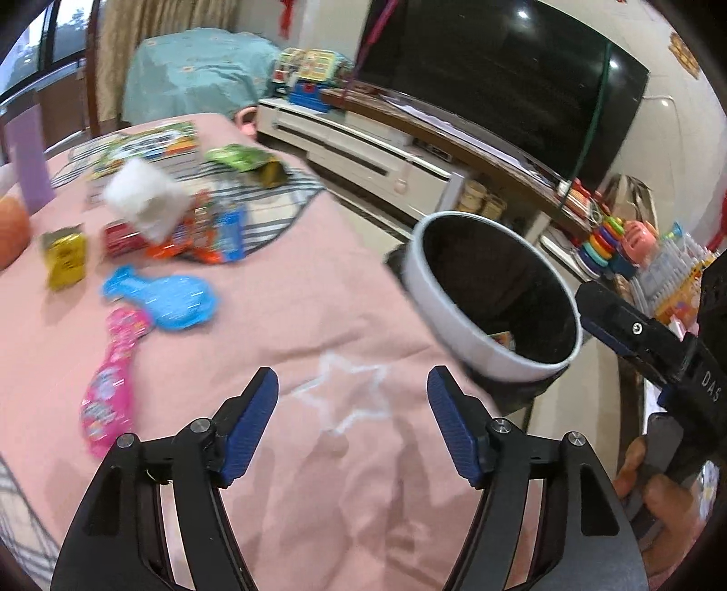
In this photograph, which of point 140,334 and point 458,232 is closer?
point 140,334

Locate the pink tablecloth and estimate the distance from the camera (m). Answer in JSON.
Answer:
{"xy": [318, 318], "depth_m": 0.195}

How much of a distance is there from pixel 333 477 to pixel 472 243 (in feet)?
0.959

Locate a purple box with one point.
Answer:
(30, 159)

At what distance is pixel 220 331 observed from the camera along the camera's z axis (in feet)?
0.567

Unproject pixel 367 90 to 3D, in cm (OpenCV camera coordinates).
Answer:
(8.8, -103.7, 111.6)

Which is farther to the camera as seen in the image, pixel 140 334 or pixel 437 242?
pixel 437 242

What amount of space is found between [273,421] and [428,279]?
144 mm

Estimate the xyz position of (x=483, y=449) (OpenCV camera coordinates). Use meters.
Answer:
(0.038, 0.043, 0.065)

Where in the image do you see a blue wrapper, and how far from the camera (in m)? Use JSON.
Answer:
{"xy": [164, 296], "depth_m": 0.165}

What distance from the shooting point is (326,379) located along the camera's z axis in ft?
0.554

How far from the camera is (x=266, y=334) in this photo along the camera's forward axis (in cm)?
17.9

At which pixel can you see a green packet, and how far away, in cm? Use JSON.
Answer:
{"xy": [241, 159], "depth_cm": 28.1}

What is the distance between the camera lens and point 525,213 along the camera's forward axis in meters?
1.011

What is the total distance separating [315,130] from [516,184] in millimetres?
911

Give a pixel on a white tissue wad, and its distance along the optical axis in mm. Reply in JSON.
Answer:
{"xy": [146, 205], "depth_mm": 164}

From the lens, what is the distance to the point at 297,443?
0.139 m

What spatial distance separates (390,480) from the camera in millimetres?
134

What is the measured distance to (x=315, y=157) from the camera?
4.077 feet

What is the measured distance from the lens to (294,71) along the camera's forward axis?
1135mm

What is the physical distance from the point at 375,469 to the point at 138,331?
0.574 ft

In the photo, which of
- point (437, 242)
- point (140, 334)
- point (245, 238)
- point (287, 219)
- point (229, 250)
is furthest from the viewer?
point (437, 242)

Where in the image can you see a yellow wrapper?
(66, 259)
